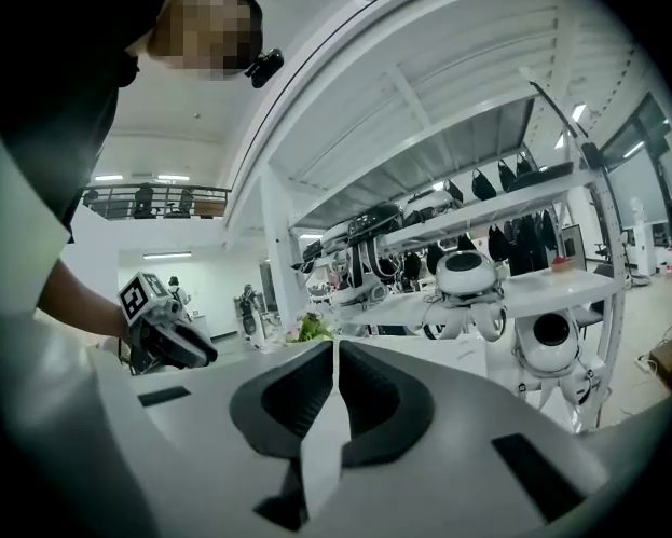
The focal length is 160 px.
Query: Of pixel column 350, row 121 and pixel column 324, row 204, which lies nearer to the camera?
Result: pixel column 324, row 204
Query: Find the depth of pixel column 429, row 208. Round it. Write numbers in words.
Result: sixty-four centimetres
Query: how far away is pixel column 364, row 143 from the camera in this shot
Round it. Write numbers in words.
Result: one hundred seventy-three centimetres
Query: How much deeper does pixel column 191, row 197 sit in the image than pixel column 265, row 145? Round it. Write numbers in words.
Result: one hundred thirty-five centimetres
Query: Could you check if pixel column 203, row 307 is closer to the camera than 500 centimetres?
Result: yes
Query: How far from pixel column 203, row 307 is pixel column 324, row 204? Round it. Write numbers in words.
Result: four hundred thirty-three centimetres
